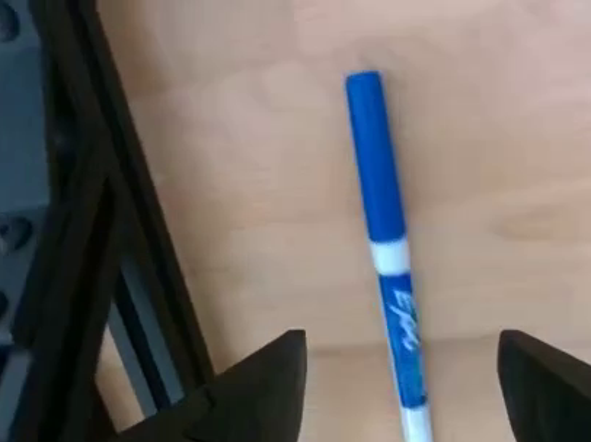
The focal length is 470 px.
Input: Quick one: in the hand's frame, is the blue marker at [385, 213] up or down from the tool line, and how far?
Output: 24 millimeters up
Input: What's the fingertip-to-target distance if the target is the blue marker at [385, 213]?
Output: 42 millimeters
